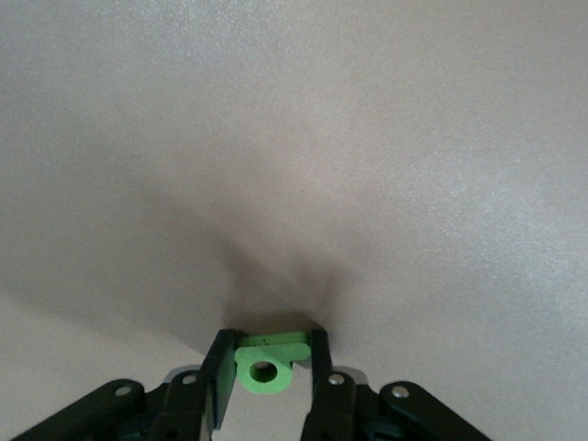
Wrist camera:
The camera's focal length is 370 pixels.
Between the surface at (75, 430) and the surface at (305, 321), the object deeper in the scene is the surface at (305, 321).
As the crow flies, the surface at (35, 66) to the surface at (559, 389) is 25 cm.
From the lens, the surface at (8, 140) is about 14 cm away.
The surface at (522, 319) sits 15 cm from the camera.
The depth at the surface at (35, 66) is 14 cm.
The camera is separated from the surface at (65, 202) by 15 cm.
In camera coordinates, the surface at (559, 389) has a depth of 15 cm.
